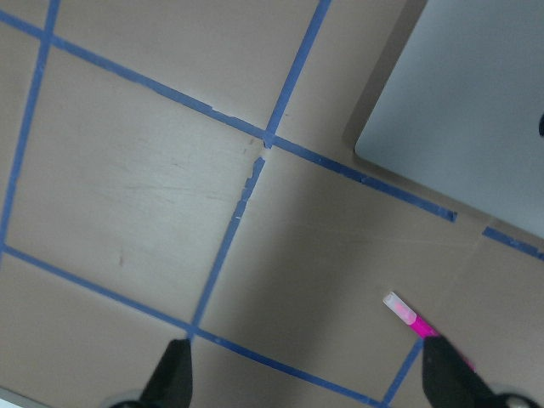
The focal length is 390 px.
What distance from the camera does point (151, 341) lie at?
465mm

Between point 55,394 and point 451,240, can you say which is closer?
point 451,240

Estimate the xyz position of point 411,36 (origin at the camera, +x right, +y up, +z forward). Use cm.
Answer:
(12.2, 15.1, 35.0)

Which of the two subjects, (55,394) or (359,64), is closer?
(359,64)

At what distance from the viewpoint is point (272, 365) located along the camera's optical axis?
1.506 ft

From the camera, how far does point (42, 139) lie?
0.417 metres

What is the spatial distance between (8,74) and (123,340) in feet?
1.039

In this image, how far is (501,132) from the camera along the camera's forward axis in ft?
1.193

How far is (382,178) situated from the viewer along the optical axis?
0.395m

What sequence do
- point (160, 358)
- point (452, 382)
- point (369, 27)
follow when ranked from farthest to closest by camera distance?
point (160, 358) > point (369, 27) > point (452, 382)

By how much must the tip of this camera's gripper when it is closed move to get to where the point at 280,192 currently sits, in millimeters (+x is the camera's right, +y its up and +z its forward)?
(-6, 71, 249)

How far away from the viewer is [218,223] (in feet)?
1.388

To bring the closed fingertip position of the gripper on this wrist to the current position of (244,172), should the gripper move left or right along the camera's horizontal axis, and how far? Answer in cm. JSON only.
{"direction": "left", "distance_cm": 4.3}

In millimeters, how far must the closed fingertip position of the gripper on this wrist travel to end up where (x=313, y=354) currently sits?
315

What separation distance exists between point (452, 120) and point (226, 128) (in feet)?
0.707

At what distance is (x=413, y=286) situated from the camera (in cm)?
42.1

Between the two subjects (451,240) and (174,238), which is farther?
(174,238)

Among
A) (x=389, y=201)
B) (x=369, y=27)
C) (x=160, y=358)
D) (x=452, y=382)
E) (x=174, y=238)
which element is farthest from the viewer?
(x=160, y=358)

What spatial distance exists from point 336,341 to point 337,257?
102 mm

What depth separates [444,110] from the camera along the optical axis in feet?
1.193

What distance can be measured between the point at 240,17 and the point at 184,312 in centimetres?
31.9

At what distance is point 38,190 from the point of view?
1.420 feet

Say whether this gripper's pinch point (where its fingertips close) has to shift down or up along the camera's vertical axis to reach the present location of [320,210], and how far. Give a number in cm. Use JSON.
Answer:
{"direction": "up", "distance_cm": 5.3}

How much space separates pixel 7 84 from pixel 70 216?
149 mm

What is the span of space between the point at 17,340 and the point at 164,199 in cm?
26.9

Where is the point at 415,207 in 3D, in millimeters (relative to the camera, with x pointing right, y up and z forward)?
(143, -2, 399)

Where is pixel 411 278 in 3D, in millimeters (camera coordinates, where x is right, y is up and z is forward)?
(146, -77, 419)
